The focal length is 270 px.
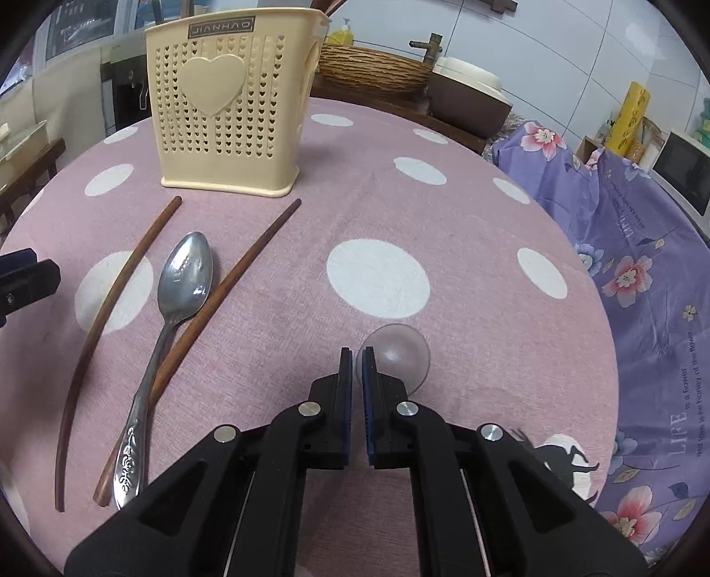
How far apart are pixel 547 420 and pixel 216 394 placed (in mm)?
198

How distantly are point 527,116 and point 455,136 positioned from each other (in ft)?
1.944

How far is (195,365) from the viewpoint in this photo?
11.6 cm

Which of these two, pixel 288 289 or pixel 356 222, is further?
pixel 356 222

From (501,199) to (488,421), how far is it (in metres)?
0.313

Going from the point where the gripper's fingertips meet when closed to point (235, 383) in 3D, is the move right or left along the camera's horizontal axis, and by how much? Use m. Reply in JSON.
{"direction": "left", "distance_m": 0.059}

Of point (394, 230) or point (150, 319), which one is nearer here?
point (150, 319)

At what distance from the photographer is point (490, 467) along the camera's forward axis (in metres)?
0.051

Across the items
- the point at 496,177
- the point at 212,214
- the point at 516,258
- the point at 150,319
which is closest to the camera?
the point at 150,319

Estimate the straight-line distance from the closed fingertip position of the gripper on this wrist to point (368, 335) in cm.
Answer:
2.5

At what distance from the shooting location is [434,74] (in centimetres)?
53.2

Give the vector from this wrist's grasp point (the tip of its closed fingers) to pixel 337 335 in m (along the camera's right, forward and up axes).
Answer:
(-0.011, 0.018, 0.010)

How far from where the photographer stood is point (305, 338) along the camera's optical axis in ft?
0.465

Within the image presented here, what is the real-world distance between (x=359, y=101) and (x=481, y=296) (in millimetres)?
676

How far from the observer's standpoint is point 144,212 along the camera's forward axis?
0.576ft

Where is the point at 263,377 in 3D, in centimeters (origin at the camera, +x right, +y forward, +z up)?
(-4.5, 12.3, -4.4)

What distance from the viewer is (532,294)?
0.690 ft

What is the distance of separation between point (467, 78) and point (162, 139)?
0.656m

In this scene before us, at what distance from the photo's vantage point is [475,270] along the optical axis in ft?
0.690

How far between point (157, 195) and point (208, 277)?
0.138 m

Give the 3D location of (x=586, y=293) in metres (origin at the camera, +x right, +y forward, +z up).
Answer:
(0.276, 0.240, -0.008)

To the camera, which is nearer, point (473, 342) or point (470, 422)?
point (470, 422)

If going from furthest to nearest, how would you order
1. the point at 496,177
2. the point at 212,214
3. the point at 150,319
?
the point at 496,177, the point at 212,214, the point at 150,319

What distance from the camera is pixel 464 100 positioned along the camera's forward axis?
20.57 inches

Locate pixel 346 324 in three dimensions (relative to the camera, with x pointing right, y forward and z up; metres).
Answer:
(-0.005, 0.153, -0.021)

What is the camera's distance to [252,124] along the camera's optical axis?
0.548 ft

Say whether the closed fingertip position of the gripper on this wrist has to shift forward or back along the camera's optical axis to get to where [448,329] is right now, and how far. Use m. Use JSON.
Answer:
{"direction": "forward", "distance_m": 0.036}
